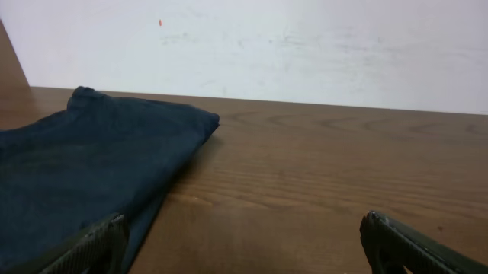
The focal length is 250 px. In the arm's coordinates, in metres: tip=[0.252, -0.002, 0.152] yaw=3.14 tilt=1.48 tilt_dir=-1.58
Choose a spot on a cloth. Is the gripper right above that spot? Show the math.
Cloth: at (84, 175)
Going straight down, the gripper lands: below the image
Error right in the image ~ -0.151 m
Error up in the image ~ 0.122 m
Image right, in the arm's axes = (cos(yaw), sin(yaw)) = (cos(3.14), sin(3.14)) = (-1.000, 0.002)
Image up, in the arm's axes = (-sin(yaw), cos(yaw)) = (-0.002, -1.000)
Move = error right * image right + error up * image up = -0.151 * (-1.000, 0.002) + 0.122 * (-0.002, -1.000) = (0.151, -0.122) m
New position = tip + move = (0.252, -0.002) + (0.151, -0.122) = (0.403, -0.124) m
Distance to move = sqrt(0.151**2 + (-0.122)**2) = 0.194 m
Lined up (within 0.02 m)? 0.194 >= 0.02, so no
